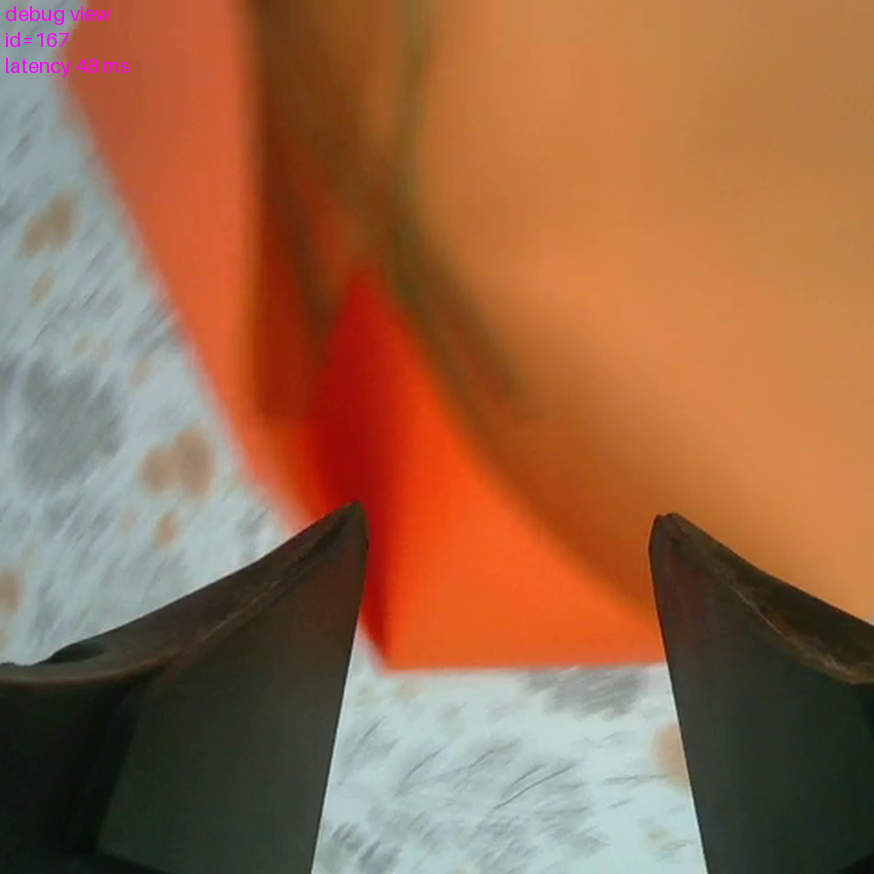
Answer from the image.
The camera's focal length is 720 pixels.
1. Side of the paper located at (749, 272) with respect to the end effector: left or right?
Right.
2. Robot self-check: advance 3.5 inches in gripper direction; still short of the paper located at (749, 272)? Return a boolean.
True
